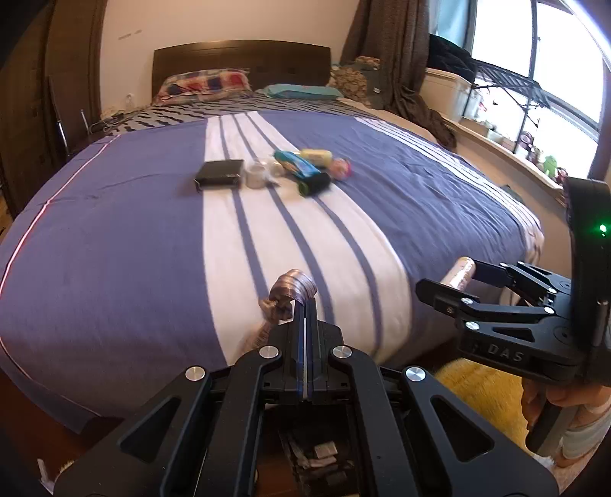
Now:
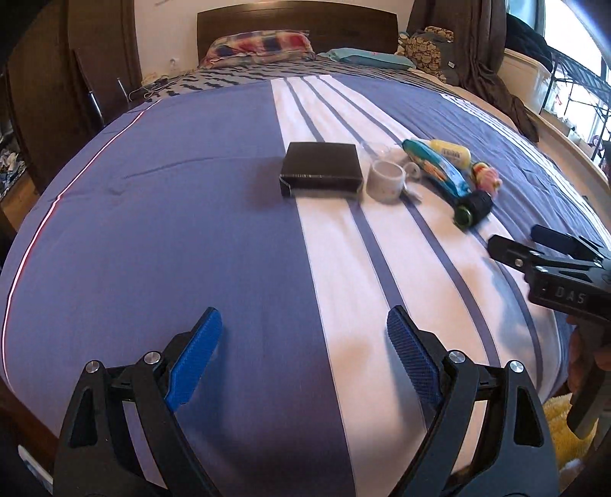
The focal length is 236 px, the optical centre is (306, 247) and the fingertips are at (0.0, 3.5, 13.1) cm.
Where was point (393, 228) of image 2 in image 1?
[256, 200]
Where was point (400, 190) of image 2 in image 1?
[264, 180]
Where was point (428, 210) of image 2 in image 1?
[283, 189]
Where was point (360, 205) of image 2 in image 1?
[238, 190]
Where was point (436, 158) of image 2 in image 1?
[293, 159]
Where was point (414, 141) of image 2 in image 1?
[283, 151]
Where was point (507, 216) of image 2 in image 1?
[355, 189]
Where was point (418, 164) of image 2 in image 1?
[282, 165]
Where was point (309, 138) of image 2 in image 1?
[220, 159]
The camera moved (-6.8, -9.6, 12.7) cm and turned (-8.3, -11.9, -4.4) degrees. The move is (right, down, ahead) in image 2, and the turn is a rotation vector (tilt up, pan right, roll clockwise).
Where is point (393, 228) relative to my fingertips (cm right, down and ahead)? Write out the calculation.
Match in image 1: (256, 200)
Lens distortion: too large to triangulate
Depth ≈ 17.9 cm
Right of the camera ≈ 6.9 cm
Down from the camera ≈ -1.5 cm
Offset = (right, down, depth) - fingertips = (6.9, -1.5, 17.9) - (0.0, 3.5, 13.1) = (6.9, -5.0, 4.8) cm
Between the fingers? no
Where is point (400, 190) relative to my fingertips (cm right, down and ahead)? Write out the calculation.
Match in image 1: (264, 180)
Lens distortion: too large to triangulate
Depth ≈ 19.9 cm
Right of the camera ≈ 8.6 cm
Down from the camera ≈ -5.1 cm
Offset = (right, down, depth) - fingertips = (8.6, -5.1, 19.9) - (0.0, 3.5, 13.1) = (8.6, -8.6, 6.8) cm
Between the fingers? no
